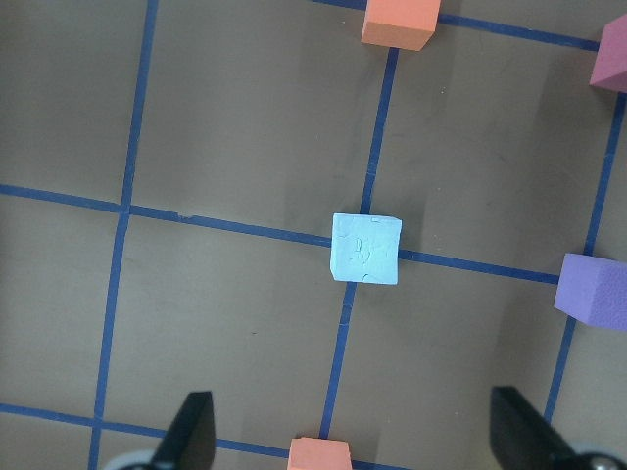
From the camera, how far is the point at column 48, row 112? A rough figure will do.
455 millimetres.
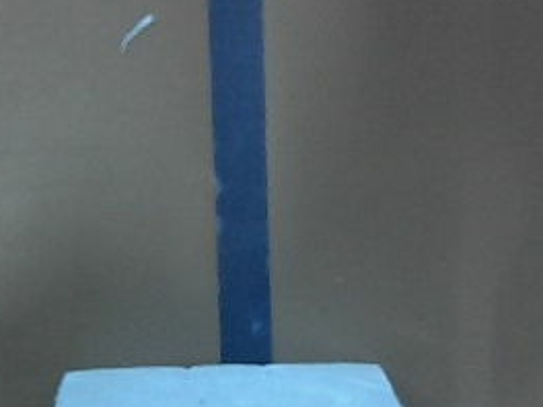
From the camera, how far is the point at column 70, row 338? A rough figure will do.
178 millimetres.
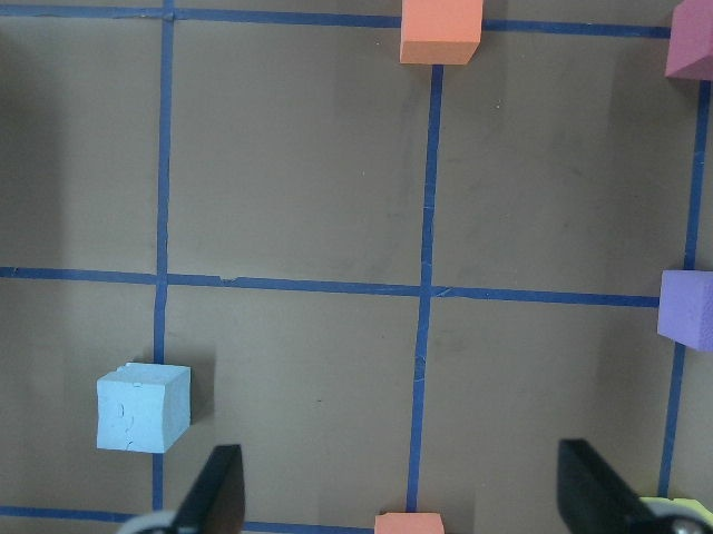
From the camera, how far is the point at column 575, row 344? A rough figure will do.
472 millimetres.
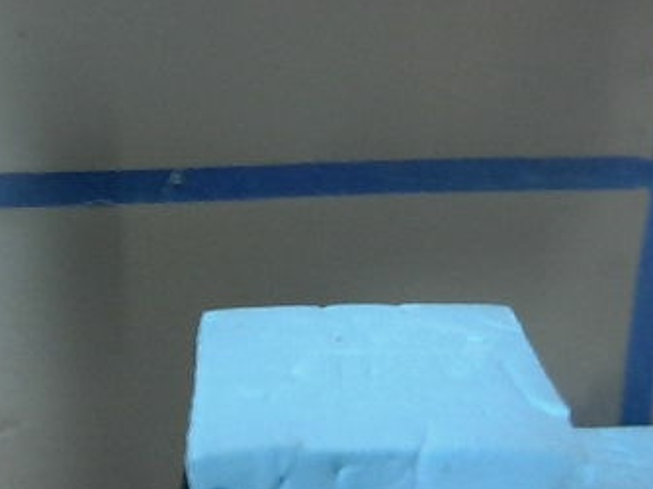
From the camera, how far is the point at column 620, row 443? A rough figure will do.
271 millimetres.
